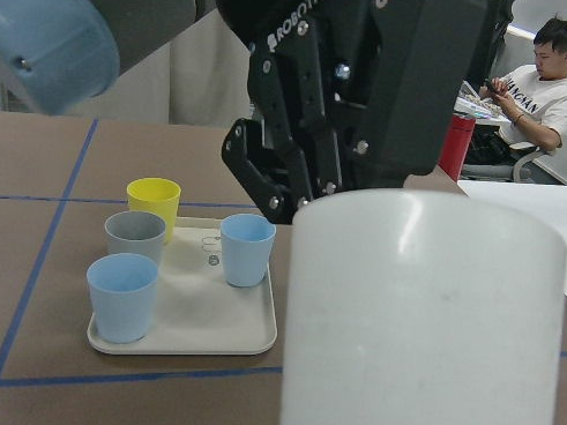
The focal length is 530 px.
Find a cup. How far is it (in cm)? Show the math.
Pixel: (121, 280)
Endpoints: (122, 253), (122, 342)
Apparent size = 342 - 253 = 89 px
Physical size ≈ 10.3 cm
Distance = focal length × physical size / apparent size = 530 × 10.3 / 89 = 61.3 cm
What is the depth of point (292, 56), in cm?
23.3
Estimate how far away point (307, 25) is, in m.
0.220
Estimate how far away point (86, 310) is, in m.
0.665
